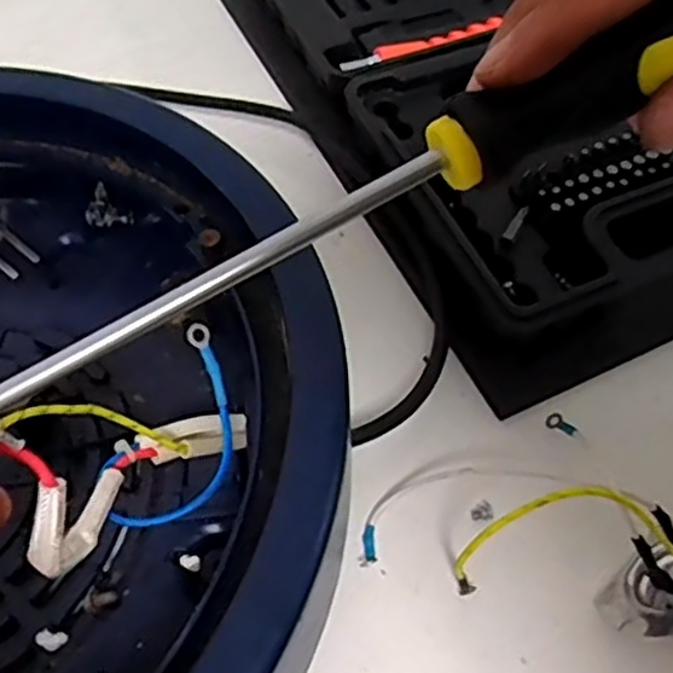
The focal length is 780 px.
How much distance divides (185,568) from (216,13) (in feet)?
1.15

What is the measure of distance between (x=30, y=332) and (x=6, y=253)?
0.04m

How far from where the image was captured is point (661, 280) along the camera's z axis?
32.9 centimetres

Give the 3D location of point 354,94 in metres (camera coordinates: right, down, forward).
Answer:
(0.009, -0.122, 0.381)

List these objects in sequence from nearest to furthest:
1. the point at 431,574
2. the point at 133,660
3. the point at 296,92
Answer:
the point at 133,660 → the point at 431,574 → the point at 296,92

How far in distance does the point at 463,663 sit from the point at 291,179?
25.4cm

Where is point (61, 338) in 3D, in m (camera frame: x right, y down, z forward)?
(-0.117, 0.000, 0.334)

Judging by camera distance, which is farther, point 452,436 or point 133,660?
point 452,436

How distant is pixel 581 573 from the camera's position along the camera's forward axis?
0.29 m

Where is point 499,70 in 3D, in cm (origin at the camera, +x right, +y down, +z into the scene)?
(3.5, -5.6, 16.0)

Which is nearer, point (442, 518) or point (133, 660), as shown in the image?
point (133, 660)

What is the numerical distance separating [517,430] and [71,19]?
1.241 feet

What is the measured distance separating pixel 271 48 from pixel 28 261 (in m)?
0.20

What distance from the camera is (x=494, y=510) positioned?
0.31 meters

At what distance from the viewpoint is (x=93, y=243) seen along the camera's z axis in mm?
367

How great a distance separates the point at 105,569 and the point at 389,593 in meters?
0.10

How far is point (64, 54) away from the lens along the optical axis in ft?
1.50

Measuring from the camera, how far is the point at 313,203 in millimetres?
414

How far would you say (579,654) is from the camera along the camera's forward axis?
0.28m

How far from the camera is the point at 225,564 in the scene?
0.768 ft

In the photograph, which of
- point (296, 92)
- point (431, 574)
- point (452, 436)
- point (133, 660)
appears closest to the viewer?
point (133, 660)

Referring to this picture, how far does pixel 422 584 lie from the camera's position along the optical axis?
0.963 feet

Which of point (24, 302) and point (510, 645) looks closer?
point (510, 645)
